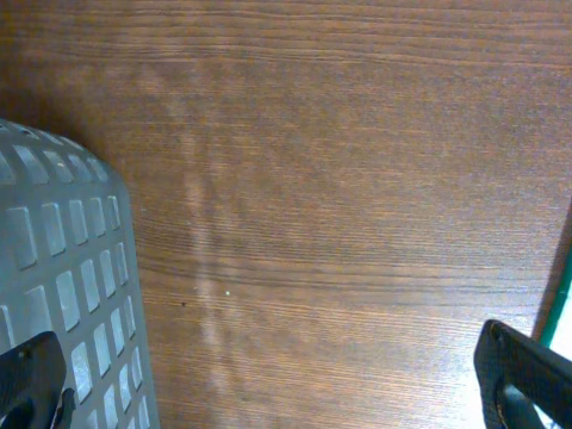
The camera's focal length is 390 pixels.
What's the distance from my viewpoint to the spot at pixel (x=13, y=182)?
15.6 cm
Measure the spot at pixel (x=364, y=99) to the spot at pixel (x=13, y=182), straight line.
21.7 cm
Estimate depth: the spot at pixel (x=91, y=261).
21.4 cm
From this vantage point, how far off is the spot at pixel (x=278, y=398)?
30.8 cm
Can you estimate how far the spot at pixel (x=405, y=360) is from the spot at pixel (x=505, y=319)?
7.7 cm
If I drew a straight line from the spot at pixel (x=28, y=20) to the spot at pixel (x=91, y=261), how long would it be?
20.7 cm
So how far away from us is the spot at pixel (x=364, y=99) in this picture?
27.4 cm
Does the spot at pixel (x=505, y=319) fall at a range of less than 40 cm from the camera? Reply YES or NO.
YES
